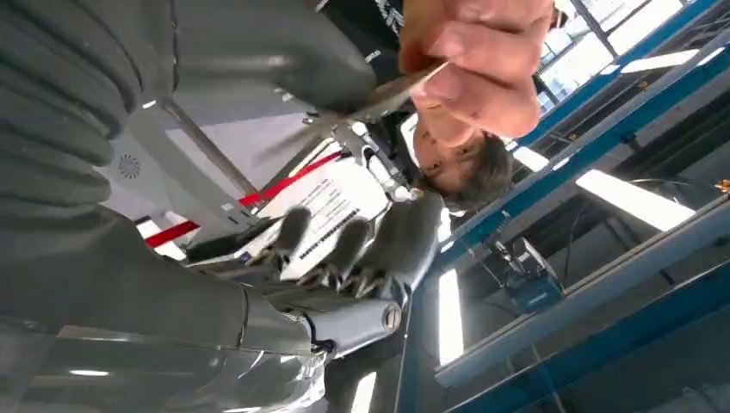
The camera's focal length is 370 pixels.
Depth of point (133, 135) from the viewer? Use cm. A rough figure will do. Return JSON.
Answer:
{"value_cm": 148}
